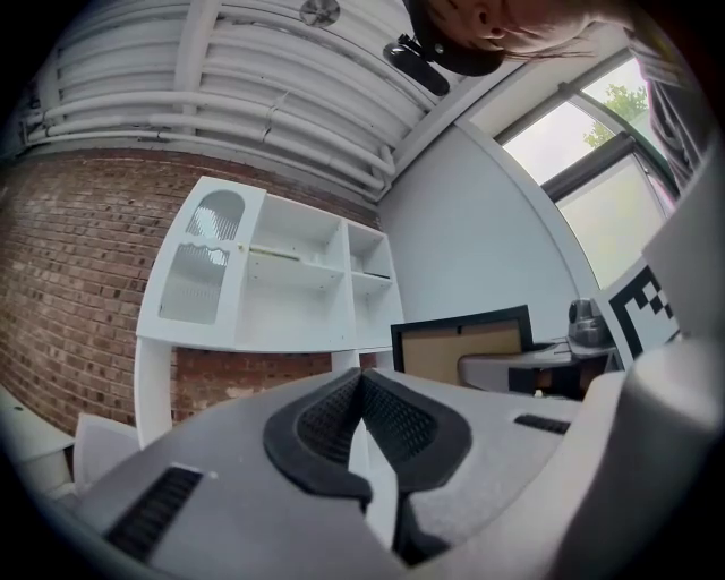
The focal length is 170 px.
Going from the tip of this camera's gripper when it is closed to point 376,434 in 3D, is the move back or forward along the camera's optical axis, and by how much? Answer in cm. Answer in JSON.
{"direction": "back", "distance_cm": 2.3}

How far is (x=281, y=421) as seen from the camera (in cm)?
5.2

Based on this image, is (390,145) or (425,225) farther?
(390,145)

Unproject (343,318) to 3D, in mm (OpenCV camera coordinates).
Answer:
(-77, 124, 675)

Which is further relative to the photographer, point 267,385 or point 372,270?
point 372,270

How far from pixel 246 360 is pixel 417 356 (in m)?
0.752

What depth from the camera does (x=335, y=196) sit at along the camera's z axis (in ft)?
4.582

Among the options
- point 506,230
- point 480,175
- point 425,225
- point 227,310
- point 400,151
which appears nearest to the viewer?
point 227,310

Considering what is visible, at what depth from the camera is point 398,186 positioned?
146.8cm

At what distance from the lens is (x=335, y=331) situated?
72.1cm

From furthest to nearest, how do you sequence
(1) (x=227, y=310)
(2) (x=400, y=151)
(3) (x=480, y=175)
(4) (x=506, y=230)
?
(2) (x=400, y=151), (3) (x=480, y=175), (4) (x=506, y=230), (1) (x=227, y=310)

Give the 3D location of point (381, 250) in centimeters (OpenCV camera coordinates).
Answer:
(10.7, -22.0, 99.5)

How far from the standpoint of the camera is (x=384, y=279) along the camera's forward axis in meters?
0.838

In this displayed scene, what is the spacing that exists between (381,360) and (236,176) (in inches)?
59.66

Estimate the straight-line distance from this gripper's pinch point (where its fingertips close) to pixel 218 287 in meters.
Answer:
0.534

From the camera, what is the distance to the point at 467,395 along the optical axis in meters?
0.066

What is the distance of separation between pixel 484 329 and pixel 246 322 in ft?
2.574

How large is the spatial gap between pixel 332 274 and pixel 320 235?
0.320 meters

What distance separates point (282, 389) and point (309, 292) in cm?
80.4

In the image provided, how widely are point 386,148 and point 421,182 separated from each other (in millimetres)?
505

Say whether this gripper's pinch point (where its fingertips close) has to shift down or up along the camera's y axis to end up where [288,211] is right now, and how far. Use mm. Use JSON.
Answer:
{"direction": "up", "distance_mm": 417}

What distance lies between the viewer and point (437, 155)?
110.2 centimetres

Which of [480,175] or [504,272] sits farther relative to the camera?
[480,175]

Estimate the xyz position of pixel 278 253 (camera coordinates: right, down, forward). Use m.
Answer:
(-0.301, -0.124, 0.563)

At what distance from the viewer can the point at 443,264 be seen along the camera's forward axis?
1011 millimetres

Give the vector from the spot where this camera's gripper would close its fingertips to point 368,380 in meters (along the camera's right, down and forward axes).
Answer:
(-0.005, 0.003, -0.014)

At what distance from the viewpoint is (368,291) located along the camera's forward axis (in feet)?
3.139
